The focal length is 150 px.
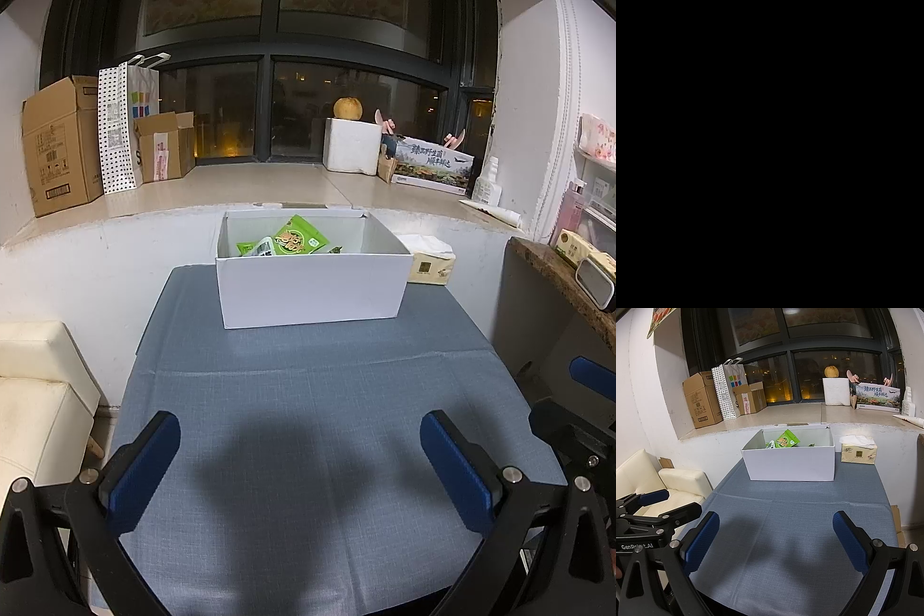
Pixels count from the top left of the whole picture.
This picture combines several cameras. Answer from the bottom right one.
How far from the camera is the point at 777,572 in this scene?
224 mm

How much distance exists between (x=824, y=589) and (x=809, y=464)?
327 mm

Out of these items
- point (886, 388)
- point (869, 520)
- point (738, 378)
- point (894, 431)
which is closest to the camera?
point (869, 520)

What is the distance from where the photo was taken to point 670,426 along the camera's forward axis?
0.825 meters

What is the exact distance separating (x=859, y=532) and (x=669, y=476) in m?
1.307

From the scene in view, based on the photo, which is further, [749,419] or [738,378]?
[738,378]

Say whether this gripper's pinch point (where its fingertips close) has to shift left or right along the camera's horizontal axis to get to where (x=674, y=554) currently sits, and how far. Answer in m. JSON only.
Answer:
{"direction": "left", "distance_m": 0.058}

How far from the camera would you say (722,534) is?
32.9 centimetres

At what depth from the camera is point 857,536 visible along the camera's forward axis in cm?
7.1

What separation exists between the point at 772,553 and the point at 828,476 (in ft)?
0.908

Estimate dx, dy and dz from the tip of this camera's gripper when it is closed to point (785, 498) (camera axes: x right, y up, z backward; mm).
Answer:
(40, -58, -275)

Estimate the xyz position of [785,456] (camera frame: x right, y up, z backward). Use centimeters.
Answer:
(4.4, 1.5, -42.2)

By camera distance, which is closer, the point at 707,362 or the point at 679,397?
the point at 679,397

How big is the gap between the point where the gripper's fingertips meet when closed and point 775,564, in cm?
19.6

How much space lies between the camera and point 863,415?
0.566m

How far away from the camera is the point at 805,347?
0.765 metres

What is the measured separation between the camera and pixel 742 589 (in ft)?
0.643

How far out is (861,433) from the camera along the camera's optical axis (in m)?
0.490

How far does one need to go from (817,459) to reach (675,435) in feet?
3.089

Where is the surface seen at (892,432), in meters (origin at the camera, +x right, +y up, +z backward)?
(0.494, 0.132, -0.427)

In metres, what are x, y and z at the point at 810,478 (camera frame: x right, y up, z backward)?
(0.125, -0.050, -0.439)

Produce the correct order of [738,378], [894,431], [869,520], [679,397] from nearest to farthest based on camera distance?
[869,520] < [894,431] < [679,397] < [738,378]

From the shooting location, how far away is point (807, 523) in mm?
313

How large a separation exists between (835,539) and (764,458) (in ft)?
0.990

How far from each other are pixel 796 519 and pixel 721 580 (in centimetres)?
23.0

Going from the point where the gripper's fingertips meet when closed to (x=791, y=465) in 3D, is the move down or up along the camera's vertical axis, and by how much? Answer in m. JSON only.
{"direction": "up", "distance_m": 0.035}
